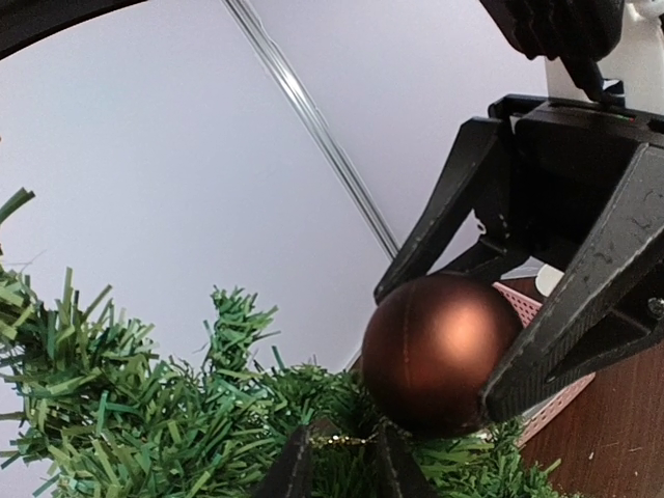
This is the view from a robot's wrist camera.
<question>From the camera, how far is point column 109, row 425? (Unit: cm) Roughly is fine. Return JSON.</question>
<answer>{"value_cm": 7}</answer>
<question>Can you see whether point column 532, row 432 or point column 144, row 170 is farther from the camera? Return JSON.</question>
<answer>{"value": "point column 144, row 170"}</answer>
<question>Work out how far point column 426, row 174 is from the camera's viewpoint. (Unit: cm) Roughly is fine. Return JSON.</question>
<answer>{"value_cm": 73}</answer>
